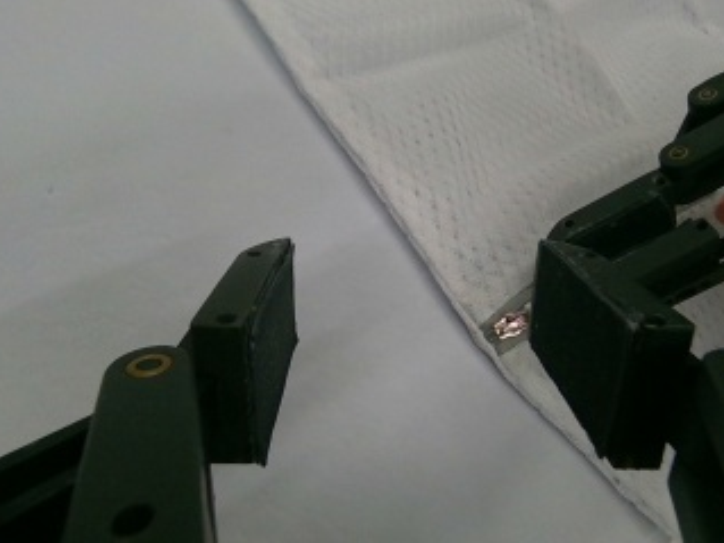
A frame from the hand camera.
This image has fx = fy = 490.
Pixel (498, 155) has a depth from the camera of 20cm.
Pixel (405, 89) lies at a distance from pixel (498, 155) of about 5cm.
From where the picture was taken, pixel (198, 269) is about 14cm away.
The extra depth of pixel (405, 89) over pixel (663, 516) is 5cm.
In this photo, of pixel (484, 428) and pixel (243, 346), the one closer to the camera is pixel (243, 346).
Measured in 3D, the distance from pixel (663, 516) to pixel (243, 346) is 15cm.
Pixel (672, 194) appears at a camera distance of 15cm.
